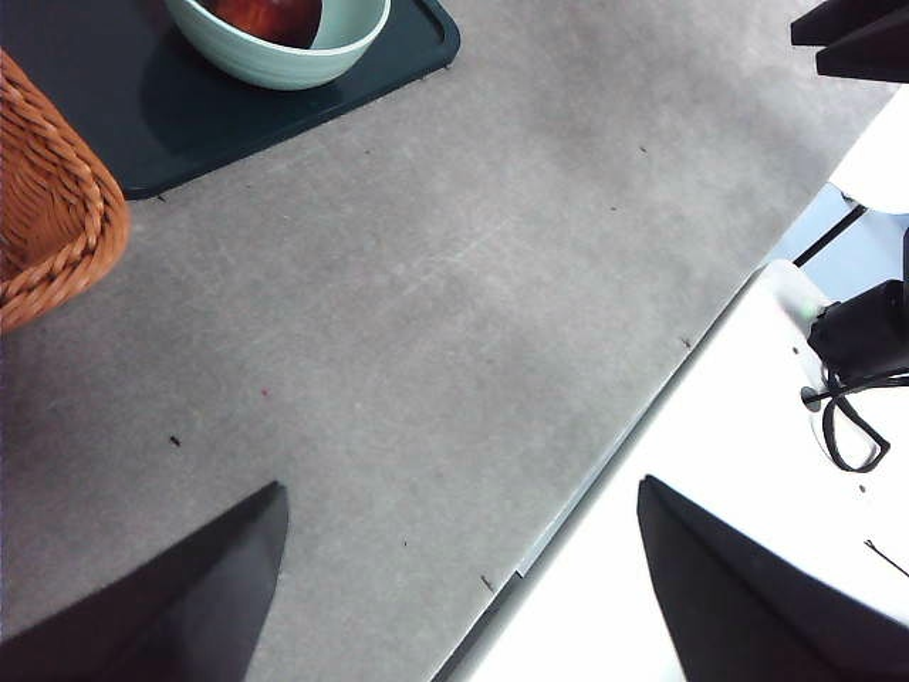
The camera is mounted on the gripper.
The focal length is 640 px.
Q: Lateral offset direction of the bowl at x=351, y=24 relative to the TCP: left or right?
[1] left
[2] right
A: [1]
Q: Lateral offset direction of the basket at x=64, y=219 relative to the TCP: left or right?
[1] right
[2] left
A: [2]
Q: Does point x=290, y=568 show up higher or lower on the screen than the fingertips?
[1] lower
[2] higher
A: [1]
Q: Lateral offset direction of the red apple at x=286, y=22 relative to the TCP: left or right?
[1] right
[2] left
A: [2]
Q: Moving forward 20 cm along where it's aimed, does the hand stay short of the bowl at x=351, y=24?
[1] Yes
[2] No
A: [1]
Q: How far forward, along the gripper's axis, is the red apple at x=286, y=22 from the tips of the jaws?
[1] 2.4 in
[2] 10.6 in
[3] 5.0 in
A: [2]
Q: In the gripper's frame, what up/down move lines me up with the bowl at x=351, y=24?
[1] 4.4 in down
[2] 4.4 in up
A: [2]
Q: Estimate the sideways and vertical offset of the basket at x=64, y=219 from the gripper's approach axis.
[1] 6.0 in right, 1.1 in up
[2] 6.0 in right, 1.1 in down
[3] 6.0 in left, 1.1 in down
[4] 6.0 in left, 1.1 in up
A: [4]
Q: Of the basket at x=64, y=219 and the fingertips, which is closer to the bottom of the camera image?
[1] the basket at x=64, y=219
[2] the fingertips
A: [2]
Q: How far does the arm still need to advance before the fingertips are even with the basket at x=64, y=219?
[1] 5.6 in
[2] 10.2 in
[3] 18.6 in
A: [1]
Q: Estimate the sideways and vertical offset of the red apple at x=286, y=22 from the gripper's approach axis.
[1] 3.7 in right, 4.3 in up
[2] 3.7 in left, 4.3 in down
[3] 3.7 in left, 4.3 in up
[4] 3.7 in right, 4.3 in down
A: [3]
